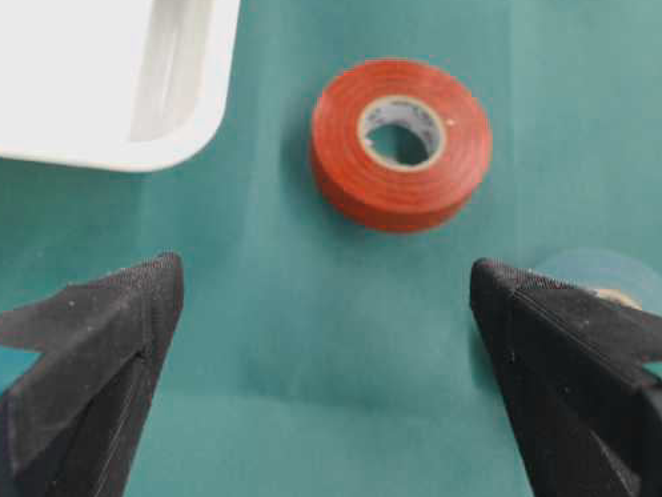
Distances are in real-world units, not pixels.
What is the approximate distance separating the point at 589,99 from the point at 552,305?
275 millimetres

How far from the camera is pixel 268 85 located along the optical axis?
36.0 cm

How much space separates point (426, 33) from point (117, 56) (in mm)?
138

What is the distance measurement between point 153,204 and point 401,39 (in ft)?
0.451

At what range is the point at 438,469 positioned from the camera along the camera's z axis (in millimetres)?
300

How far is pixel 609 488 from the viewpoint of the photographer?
0.417 feet

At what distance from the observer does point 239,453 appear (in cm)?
29.2

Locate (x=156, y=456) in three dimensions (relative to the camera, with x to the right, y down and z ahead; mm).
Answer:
(-59, 71, 287)

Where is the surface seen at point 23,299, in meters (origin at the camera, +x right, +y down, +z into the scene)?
(-0.111, 0.018, 0.304)

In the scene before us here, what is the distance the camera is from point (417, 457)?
0.301 meters

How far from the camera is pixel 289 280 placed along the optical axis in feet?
1.059

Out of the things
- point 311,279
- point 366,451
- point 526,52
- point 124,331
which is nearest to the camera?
point 124,331

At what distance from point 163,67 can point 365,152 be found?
96mm

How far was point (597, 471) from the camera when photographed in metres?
0.126

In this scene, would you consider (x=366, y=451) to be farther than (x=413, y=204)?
No

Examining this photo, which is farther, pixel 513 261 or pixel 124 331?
pixel 513 261

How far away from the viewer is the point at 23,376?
0.094 meters

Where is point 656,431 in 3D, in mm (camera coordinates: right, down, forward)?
(36, 20, 95)

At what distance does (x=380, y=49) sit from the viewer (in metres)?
0.377

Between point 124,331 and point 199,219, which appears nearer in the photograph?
point 124,331

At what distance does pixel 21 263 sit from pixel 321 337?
11.4 centimetres

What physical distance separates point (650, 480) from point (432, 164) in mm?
244

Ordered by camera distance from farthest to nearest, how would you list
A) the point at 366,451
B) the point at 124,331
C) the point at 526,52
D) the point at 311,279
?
the point at 526,52 → the point at 311,279 → the point at 366,451 → the point at 124,331
